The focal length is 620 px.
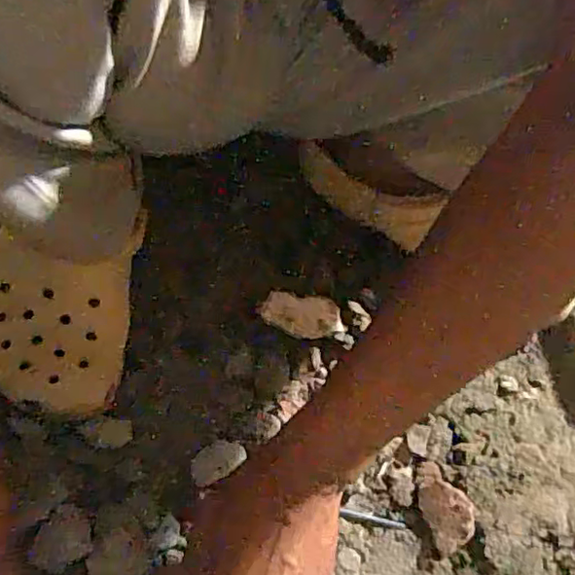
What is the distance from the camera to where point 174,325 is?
0.478 meters

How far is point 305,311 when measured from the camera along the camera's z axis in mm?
504

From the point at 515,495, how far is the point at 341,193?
10.60 inches

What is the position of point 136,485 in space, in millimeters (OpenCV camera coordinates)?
(-111, 145, 429)

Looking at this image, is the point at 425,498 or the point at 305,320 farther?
the point at 305,320

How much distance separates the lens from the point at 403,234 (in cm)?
50.9

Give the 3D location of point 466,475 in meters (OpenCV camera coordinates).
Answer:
(0.137, 0.145, 0.461)

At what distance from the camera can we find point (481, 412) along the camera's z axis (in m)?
0.488

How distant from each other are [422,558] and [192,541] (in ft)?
0.557

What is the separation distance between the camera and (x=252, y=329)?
49.3cm

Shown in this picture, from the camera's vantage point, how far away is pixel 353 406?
0.482m

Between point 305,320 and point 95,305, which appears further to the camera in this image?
point 305,320

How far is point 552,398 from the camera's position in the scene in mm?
501

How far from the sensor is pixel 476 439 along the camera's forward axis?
1.564 ft

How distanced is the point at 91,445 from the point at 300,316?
0.627ft

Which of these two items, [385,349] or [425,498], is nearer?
[425,498]

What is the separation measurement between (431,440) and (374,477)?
5.5 cm

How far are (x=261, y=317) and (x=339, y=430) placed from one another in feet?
0.359

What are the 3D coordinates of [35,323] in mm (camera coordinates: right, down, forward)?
(-180, 27, 432)

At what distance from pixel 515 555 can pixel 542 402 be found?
0.416ft

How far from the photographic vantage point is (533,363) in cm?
51.1
